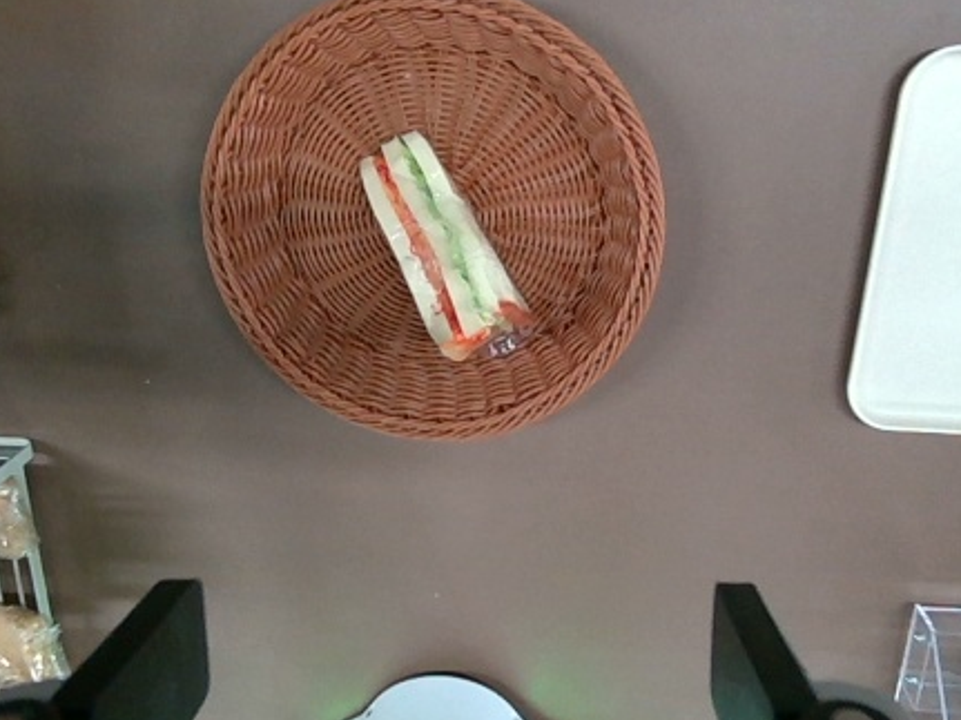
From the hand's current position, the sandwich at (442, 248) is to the left.
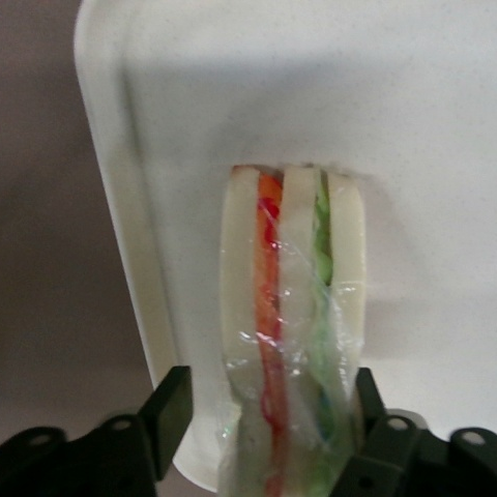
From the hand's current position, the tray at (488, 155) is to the right.
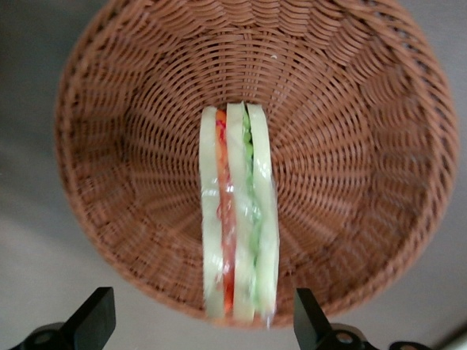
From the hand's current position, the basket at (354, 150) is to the right.
